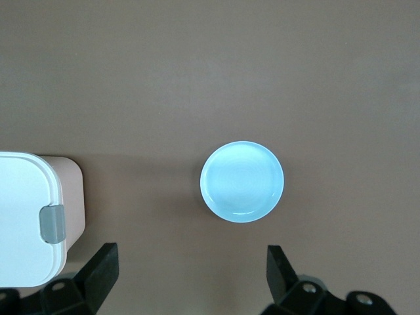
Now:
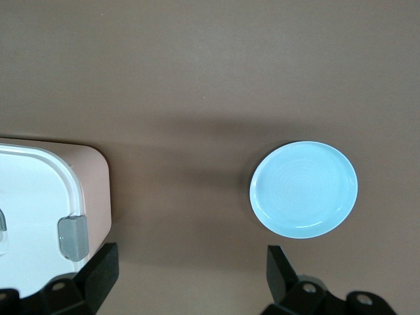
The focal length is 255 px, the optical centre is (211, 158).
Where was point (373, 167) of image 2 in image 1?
[294, 159]
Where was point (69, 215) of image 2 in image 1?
[49, 204]
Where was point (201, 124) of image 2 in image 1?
[157, 134]
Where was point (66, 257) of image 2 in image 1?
[46, 241]
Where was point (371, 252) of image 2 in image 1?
[305, 231]
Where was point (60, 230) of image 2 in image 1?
[41, 217]
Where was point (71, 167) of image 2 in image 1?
[51, 166]
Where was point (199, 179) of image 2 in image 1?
[159, 179]
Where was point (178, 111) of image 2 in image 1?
[138, 125]
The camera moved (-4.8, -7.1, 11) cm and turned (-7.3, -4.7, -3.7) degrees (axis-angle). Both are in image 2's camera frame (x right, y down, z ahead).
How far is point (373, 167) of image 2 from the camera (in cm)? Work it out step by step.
Match in image 1: (294, 159)
Lens distortion: small
Corrected for the turn = (294, 159) rotated by (7.3, 4.7, 3.7) degrees = (319, 132)
Shift in x = 319 − 373 = -54 px
Pixels from centre = 319 − 211 = 108 px
Depth = (focal length × move right − pixels from centre × move ahead) / shift = (255 × (-4.8) − 108 × 11) / (-54) = (-1224 − 1188) / (-54) = -2412 / (-54) = 44.7 cm
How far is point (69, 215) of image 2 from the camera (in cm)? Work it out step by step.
Match in image 1: (49, 204)
Lens distortion: small
Corrected for the turn = (49, 204) rotated by (7.3, 4.7, 3.7) degrees = (77, 160)
Shift in y = 160 − 215 = -55 px
Pixels from centre = 160 − 158 = 2 px
Depth = (focal length × move down − pixels from centre × move ahead) / shift = (255 × (-7.1) − 2 × 11) / (-55) = (-1810.5 − 22) / (-55) = -1832.5 / (-55) = 33.3 cm
